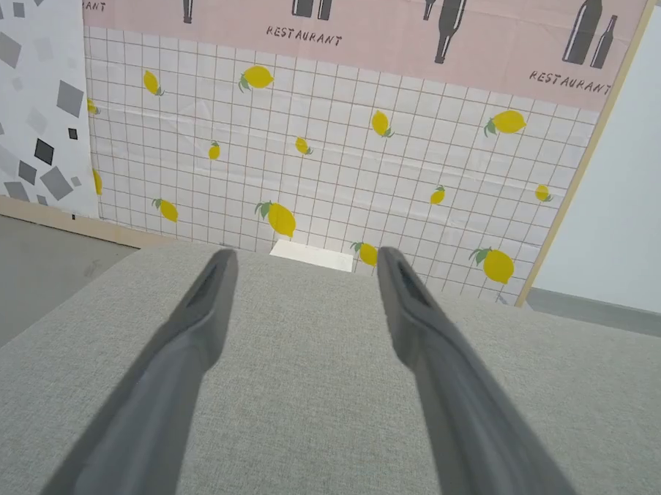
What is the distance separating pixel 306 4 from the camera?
0.773m

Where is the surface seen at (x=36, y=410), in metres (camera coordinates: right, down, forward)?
(-0.205, 0.115, 0.231)

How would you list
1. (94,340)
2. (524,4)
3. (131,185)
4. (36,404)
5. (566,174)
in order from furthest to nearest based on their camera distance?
(131,185) → (566,174) → (524,4) → (94,340) → (36,404)

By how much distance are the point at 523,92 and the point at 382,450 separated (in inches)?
32.90

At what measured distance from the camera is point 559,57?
2.562 ft

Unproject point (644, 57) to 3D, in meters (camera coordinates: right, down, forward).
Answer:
(0.764, -0.463, 0.889)

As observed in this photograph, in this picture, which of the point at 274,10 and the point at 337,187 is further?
the point at 337,187

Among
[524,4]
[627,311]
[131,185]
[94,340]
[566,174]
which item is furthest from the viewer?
[627,311]

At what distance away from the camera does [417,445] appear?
26.4 centimetres

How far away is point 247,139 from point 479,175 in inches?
23.10

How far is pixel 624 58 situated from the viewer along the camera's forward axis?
771 mm

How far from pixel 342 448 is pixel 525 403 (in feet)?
0.549

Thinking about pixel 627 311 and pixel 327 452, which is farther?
pixel 627 311

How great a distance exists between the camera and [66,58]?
857 mm

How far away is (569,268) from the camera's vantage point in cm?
115.1

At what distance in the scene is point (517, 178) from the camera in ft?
2.922

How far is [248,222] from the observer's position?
1.017m

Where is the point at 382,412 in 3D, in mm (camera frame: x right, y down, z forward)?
(39, 127, 286)

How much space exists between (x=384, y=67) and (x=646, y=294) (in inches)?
41.99

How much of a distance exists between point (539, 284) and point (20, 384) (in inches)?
50.60

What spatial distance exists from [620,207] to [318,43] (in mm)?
943

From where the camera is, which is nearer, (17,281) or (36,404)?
(36,404)

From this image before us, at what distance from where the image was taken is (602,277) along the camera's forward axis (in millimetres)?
1150
